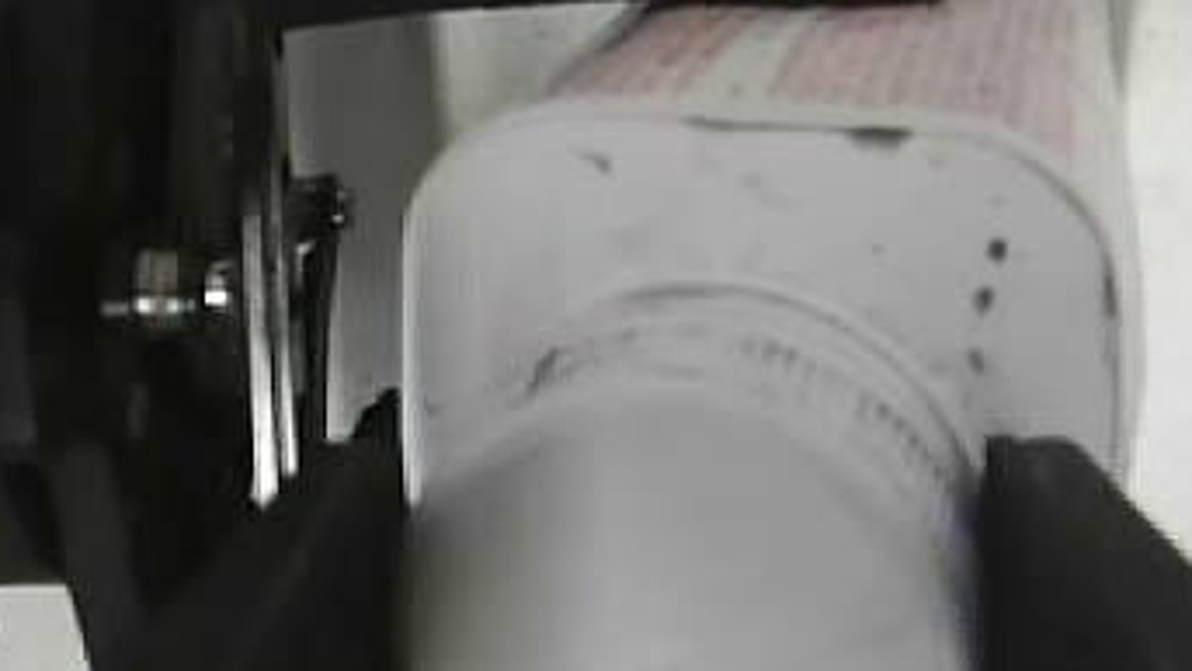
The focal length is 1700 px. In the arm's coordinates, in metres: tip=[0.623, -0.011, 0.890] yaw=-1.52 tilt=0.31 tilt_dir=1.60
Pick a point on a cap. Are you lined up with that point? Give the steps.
Cap: at (686, 617)
Spot straight below the gripper: (697, 565)
Offset right in the picture ≈ 0.003 m
Offset up in the picture ≈ 0.008 m, ignoring height (the point only appears below the landing spot because of the viewpoint)
Picture right, in the arm's axes = (cos(yaw), sin(yaw)) = (cos(-1.52), sin(-1.52)) = (0.051, -0.999)
Picture up, in the arm's axes = (-sin(yaw), cos(yaw)) = (0.999, 0.051)
Move = offset right × picture right + offset up × picture up = 0.003 × (0.051, -0.999) + 0.008 × (0.999, 0.051) = (0.008, -0.003) m
New position = tip + move = (0.623, -0.011) + (0.008, -0.003) = (0.631, -0.014) m
Distance to move = √(0.008² + (-0.003)²) = 0.009 m
Lined up (within 0.02 m)? 0.009 < 0.02, so yes
